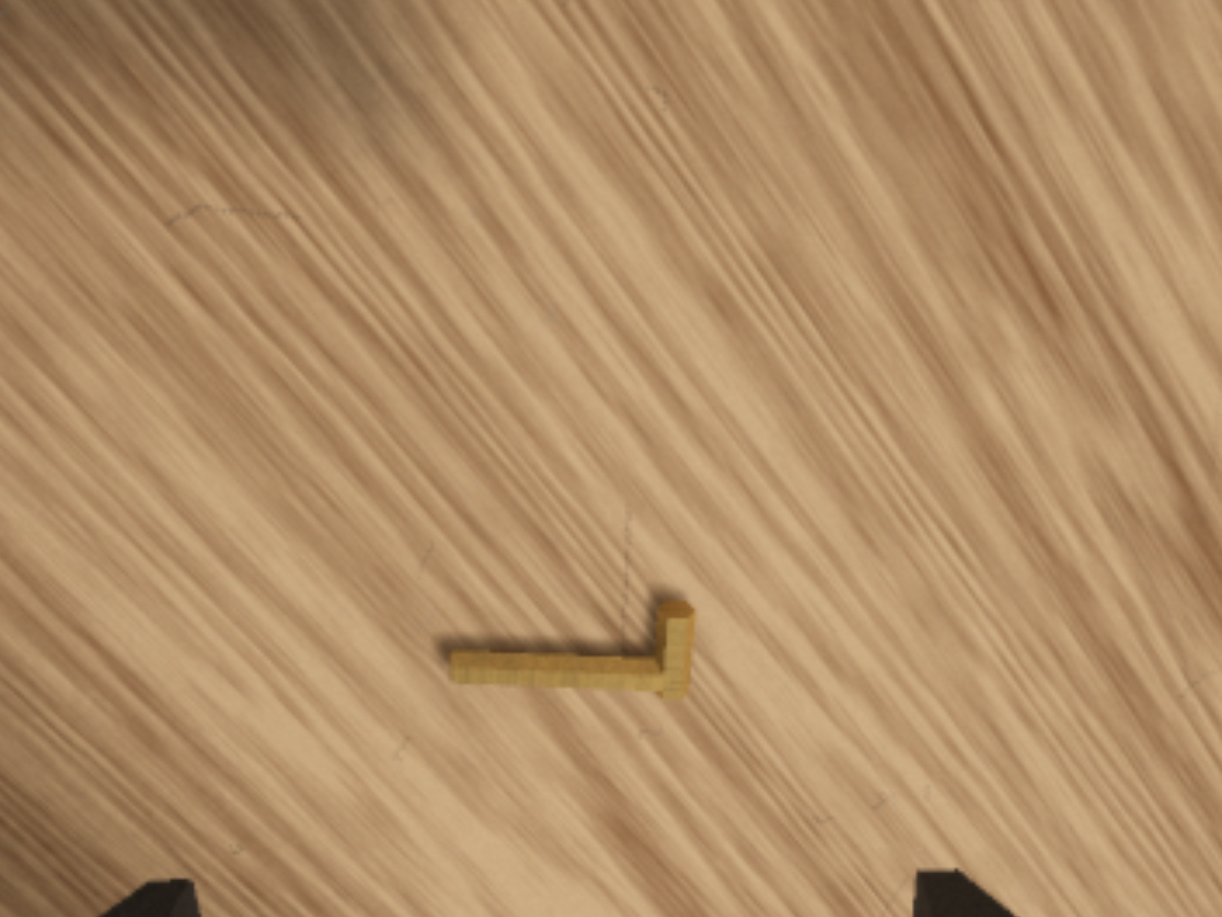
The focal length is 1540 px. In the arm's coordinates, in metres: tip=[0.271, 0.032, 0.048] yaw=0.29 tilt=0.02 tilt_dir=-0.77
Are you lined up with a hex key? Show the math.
Hex key: pixel (588, 668)
Where the gripper would land: (584, 396)
Error right in the image ≈ -0.002 m
Error up in the image ≈ -0.045 m
Image right, in the arm's axes = (cos(yaw), sin(yaw)) = (cos(0.29), sin(0.29)) = (0.958, 0.286)
Image up, in the arm's axes = (-sin(yaw), cos(yaw)) = (-0.286, 0.958)
Move = error right × image right + error up × image up = -0.002 × (0.958, 0.286) + (-0.045) × (-0.286, 0.958) = (0.011, -0.044) m
Target = tip + move = (0.271, 0.032) + (0.011, -0.044) = (0.282, -0.012) m
Length of the move = √(0.011² + (-0.044)²) = 0.045 m
Lined up (within 0.02 m)? 0.045 ≥ 0.02, so no
